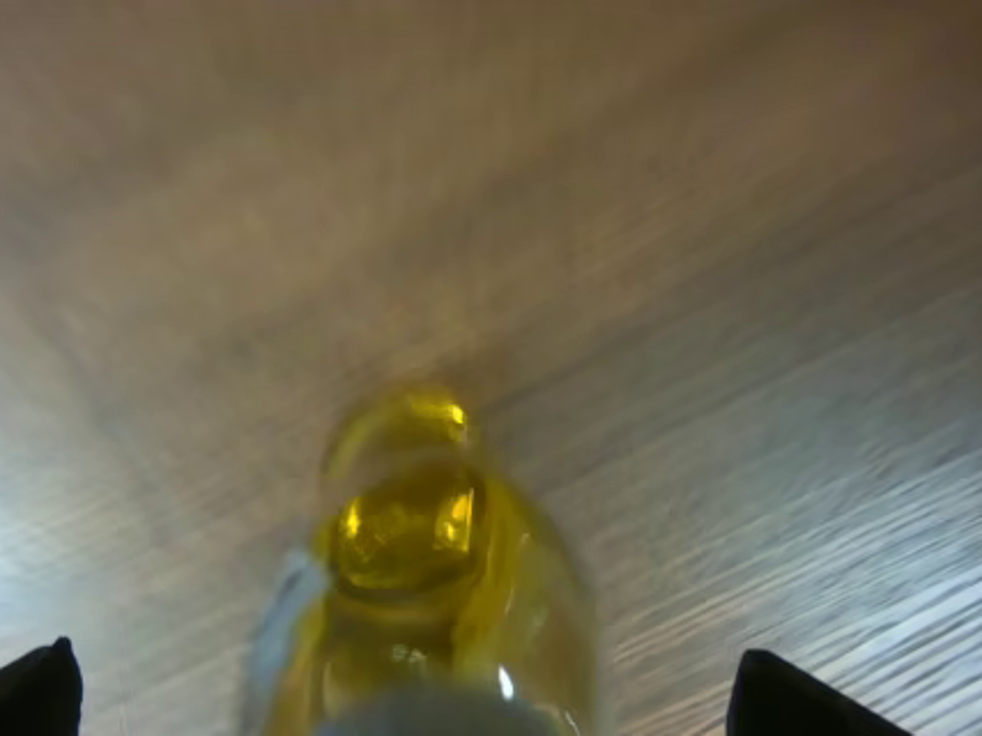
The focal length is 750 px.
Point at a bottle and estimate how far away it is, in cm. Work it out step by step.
Position in the image: (419, 698)
Edges: (271, 608), (592, 605)
Span in the image = sqrt((592 - 271)^2 + (608 - 605)^2) = 321 px
Real span ≈ 9.4 cm
Depth = focal length * real span / span in the image = 750 * 9.4 / 321 = 22.0 cm
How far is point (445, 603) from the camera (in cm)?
21.7
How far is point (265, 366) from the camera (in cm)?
21.1
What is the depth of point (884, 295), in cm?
21.3
